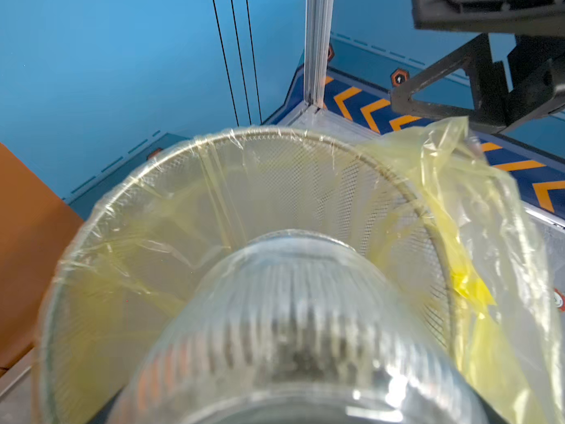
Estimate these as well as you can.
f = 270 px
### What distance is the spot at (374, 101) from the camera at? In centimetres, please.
68.0 cm

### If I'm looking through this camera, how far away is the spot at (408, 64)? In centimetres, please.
56.9 cm

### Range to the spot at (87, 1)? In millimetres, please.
302 mm

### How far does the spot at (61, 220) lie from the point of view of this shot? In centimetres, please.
39.5 cm

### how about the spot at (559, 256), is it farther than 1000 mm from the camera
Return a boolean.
false

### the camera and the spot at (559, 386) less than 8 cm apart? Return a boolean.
false

